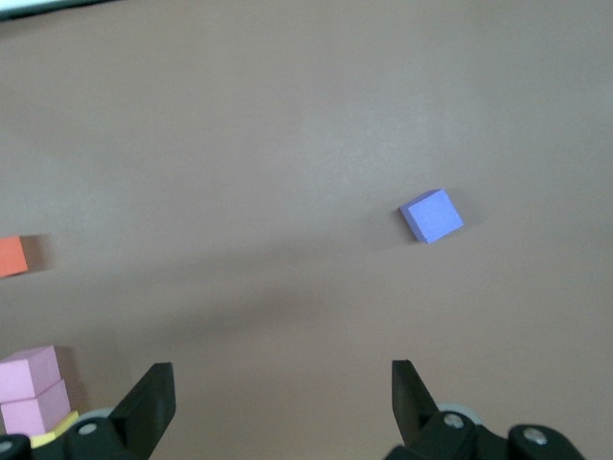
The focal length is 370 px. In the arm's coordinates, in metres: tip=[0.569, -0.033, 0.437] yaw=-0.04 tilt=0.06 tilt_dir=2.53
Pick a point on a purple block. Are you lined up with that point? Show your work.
Purple block: at (431, 216)
Going straight down, the gripper lands at: (312, 245)
Offset right in the image ≈ 0.174 m
Offset up in the image ≈ 0.047 m
Image right, in the arm's axes = (cos(yaw), sin(yaw)) = (cos(-0.04), sin(-0.04)) = (0.999, -0.040)
Image up, in the arm's axes = (-sin(yaw), cos(yaw)) = (0.040, 0.999)
Move = offset right × image right + offset up × image up = 0.174 × (0.999, -0.040) + 0.047 × (0.040, 0.999) = (0.176, 0.040) m
New position = tip + move = (0.569, -0.033) + (0.176, 0.040) = (0.745, 0.007) m
Length of the move = √(0.176² + 0.040²) = 0.180 m
Lined up (within 0.02 m)? 0.180 ≥ 0.02, so no
